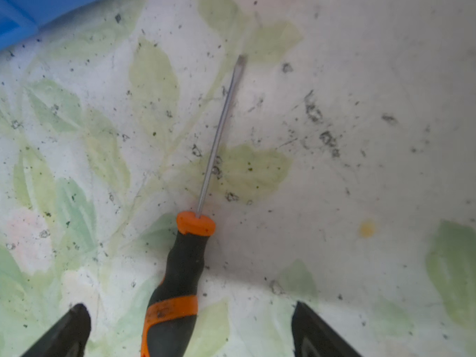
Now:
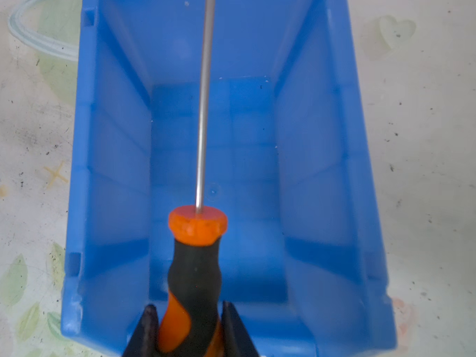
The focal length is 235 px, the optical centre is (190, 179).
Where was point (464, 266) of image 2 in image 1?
out of view
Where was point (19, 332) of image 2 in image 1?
out of view
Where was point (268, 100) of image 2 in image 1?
out of view
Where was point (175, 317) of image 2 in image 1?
moved
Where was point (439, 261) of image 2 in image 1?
out of view
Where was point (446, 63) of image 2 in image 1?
out of view
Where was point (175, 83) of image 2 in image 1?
out of view
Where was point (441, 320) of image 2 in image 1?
out of view
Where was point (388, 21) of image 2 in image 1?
out of view
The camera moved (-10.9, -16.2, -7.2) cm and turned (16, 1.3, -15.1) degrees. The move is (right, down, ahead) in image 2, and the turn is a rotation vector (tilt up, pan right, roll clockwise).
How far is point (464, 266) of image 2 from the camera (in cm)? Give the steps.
Match in image 1: out of view, so can't triangulate
Estimated depth ≈ 19.5 cm
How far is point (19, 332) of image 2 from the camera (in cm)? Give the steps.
Match in image 1: out of view, so can't triangulate
Estimated depth ≈ 23.2 cm
